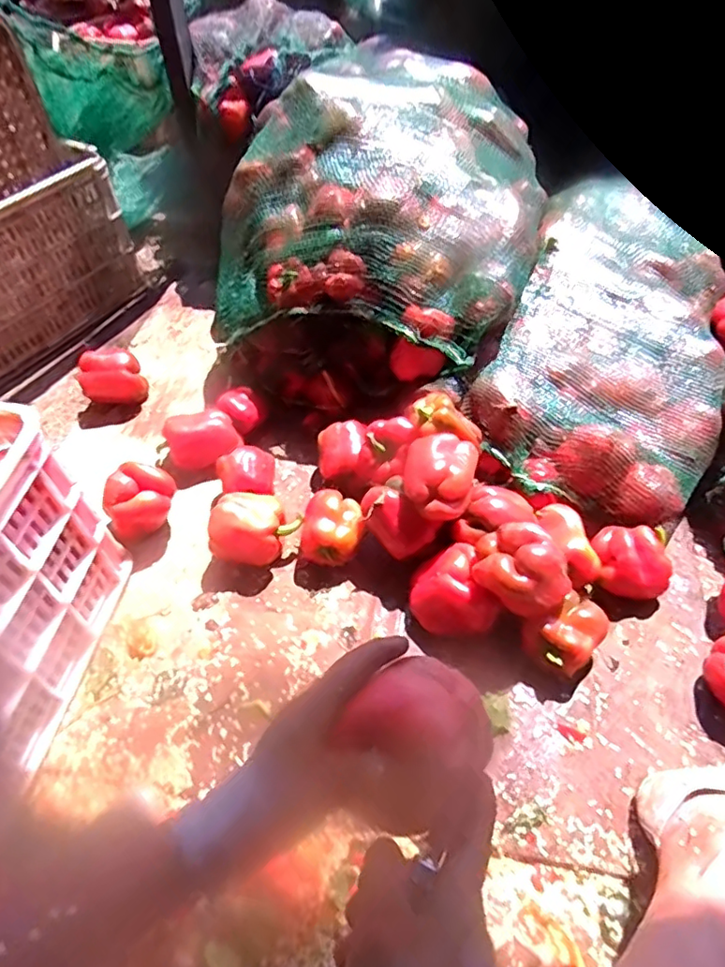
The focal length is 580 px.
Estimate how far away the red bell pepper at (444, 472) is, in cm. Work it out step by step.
Edges: (440, 432), (440, 523)
Real span ≈ 11.8 cm
Apparent span = 523 − 432 = 91 px
Distance from the camera = focal length × real span ÷ apparent span = 580 × 11.8 ÷ 91 = 75.2 cm
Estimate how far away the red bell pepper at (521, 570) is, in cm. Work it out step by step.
Edges: (471, 570), (567, 570)
Real span ≈ 11.7 cm
Apparent span = 567 − 471 = 96 px
Distance from the camera = focal length × real span ÷ apparent span = 580 × 11.7 ÷ 96 = 70.7 cm
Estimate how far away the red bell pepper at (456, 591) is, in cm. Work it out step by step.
Edges: (456, 542), (456, 637)
Real span ≈ 12.2 cm
Apparent span = 637 − 542 = 95 px
Distance from the camera = focal length × real span ÷ apparent span = 580 × 12.2 ÷ 95 = 74.5 cm
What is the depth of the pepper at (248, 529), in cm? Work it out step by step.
Edges: (208, 522), (301, 522)
Real span ≈ 13.4 cm
Apparent span = 301 − 208 = 93 px
Distance from the camera = focal length × real span ÷ apparent span = 580 × 13.4 ÷ 93 = 83.6 cm
